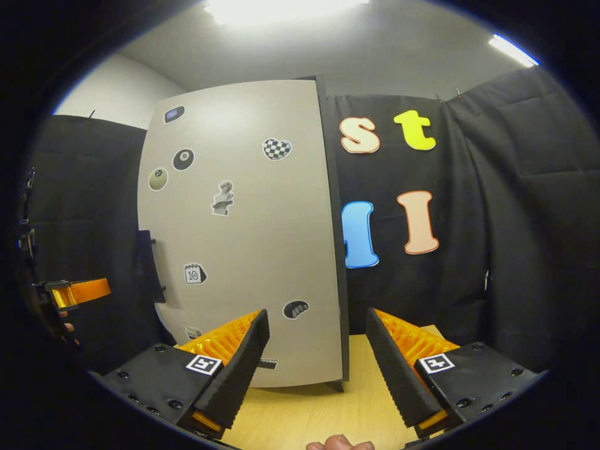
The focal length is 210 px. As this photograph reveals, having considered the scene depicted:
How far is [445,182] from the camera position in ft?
2.493

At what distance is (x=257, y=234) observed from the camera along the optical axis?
320 millimetres

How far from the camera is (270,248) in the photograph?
0.322m

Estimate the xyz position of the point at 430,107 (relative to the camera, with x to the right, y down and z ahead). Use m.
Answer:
(0.728, -0.783, 0.778)

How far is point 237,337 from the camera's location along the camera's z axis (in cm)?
10.3

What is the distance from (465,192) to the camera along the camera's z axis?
0.696m

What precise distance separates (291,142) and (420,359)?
355mm

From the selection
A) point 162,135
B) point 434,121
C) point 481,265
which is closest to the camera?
point 162,135

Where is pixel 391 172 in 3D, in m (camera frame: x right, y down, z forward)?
(0.413, -0.276, 0.814)

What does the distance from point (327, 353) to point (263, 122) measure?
0.523 m

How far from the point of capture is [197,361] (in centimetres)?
6.2

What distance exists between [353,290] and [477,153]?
95.5 cm

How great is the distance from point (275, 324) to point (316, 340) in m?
0.090

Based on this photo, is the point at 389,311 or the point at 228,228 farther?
the point at 389,311

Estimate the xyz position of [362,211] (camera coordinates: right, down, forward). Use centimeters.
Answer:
(26.1, -6.4, 80.8)

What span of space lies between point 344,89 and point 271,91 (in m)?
0.874

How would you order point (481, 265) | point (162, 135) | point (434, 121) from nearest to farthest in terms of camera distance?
point (162, 135), point (481, 265), point (434, 121)

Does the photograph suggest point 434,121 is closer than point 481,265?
No

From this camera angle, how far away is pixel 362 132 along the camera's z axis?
0.842 metres

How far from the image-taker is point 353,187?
829 mm

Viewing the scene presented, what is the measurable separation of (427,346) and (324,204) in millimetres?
276

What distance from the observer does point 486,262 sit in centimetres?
59.0
